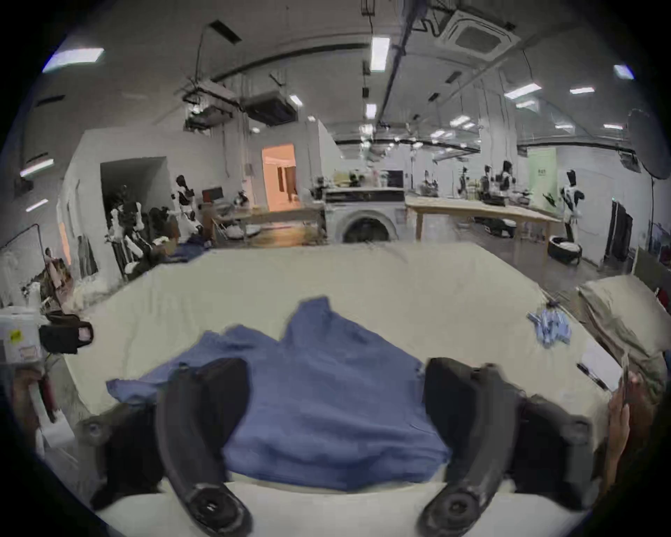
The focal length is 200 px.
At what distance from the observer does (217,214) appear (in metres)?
4.083

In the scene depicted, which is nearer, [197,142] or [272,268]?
[272,268]

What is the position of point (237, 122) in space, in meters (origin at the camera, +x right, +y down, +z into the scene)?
(-2.992, -4.458, 4.524)

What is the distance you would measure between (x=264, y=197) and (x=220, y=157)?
2.057 metres

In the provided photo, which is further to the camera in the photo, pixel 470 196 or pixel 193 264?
pixel 470 196

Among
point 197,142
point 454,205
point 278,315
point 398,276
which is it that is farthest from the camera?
point 197,142

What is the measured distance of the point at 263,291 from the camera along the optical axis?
0.634 meters

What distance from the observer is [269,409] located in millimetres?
254

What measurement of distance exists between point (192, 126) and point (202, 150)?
34.40 inches

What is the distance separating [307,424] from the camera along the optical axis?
0.235 meters

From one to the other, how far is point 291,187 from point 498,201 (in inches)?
236.55

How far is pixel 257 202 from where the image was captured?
6.230 m

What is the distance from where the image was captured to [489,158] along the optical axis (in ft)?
13.837

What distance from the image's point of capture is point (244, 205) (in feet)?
11.833

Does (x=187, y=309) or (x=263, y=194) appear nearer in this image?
(x=187, y=309)

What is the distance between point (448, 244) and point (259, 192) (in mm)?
6540

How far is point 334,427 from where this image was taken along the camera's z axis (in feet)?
0.755

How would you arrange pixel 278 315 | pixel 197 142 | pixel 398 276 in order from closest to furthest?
pixel 278 315 → pixel 398 276 → pixel 197 142

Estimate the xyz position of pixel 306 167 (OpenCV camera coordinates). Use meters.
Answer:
(-0.927, -3.205, 5.728)

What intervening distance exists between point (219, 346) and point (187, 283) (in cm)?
52.8

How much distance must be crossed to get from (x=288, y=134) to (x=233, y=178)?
2.211 metres

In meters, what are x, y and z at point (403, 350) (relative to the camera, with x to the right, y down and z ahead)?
(0.138, 0.167, 0.368)

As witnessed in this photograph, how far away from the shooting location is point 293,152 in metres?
5.667
